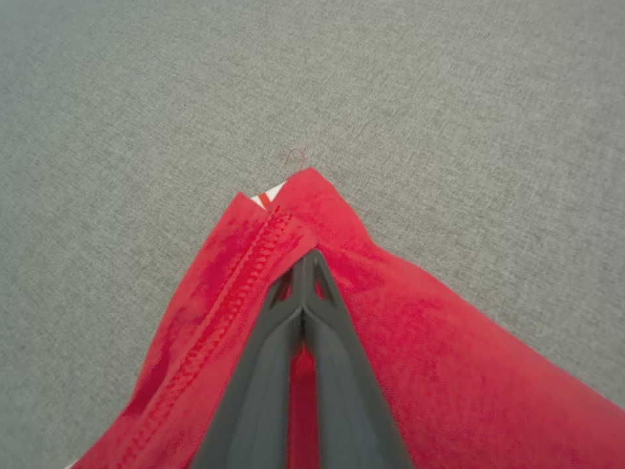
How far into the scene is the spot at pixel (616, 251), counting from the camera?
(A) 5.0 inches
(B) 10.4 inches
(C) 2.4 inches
A
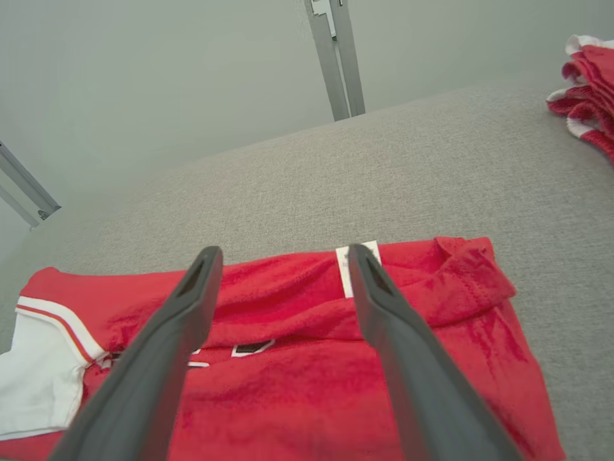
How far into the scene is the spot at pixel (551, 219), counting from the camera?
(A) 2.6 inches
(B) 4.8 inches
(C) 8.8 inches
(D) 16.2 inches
C
